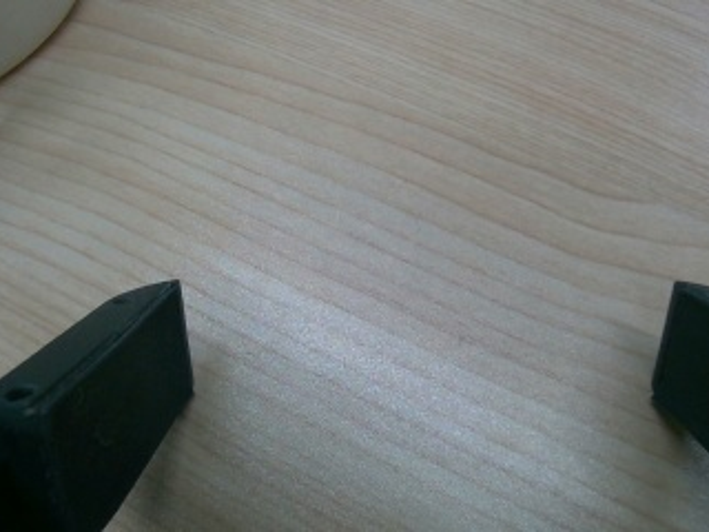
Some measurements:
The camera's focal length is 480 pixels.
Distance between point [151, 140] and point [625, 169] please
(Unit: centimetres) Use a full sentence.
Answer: The segment joining point [151, 140] and point [625, 169] has a length of 12.6 cm.
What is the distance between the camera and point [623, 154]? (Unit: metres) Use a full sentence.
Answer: Measured from the camera, point [623, 154] is 0.123 m away.
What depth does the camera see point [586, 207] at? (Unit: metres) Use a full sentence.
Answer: From the lens, point [586, 207] is about 0.117 m away.
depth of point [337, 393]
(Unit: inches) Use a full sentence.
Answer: Along the camera's viewing axis, point [337, 393] is 4.0 in out.
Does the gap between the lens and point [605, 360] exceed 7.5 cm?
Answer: yes
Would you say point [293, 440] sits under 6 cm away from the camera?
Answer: no
